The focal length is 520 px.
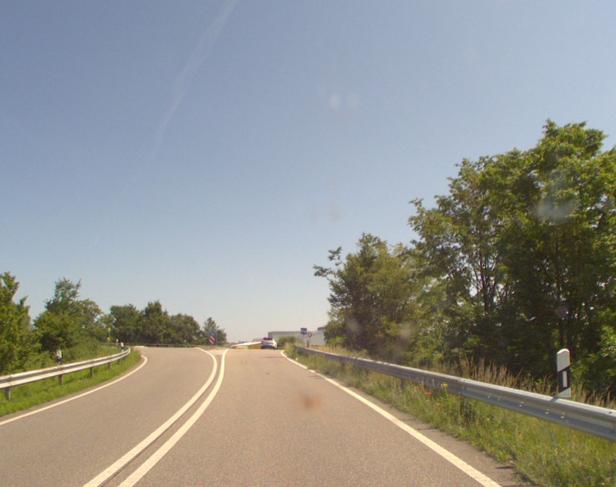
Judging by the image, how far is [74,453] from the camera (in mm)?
6724

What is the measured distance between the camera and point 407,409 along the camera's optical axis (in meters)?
9.44

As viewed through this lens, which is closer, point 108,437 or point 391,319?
point 108,437

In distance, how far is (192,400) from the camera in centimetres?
1236

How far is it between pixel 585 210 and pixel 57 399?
14.5 meters

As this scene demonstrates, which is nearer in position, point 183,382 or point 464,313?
point 464,313

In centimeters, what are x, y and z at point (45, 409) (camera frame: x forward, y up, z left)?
(1172, -387, 627)

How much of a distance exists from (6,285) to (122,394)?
841cm

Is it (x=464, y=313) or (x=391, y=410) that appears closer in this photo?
(x=391, y=410)

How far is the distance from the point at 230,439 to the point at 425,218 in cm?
1522

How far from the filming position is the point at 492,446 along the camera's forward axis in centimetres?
627

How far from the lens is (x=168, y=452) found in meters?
6.64

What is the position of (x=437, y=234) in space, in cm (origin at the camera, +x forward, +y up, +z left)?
(1973, 25, -482)

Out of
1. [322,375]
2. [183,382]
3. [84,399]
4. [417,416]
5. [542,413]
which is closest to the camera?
[542,413]

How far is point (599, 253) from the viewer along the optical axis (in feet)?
38.6

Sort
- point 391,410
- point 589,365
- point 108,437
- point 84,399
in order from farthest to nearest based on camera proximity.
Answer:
1. point 84,399
2. point 589,365
3. point 391,410
4. point 108,437

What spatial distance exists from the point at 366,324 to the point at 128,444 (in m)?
28.5

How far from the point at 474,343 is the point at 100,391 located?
1216cm

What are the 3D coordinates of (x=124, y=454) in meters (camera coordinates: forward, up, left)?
(6.63, -2.82, 2.50)

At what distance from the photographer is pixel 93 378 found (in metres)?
18.6

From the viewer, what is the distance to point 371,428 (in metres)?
8.09

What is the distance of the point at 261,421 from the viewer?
29.5ft

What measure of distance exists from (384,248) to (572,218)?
2245 centimetres
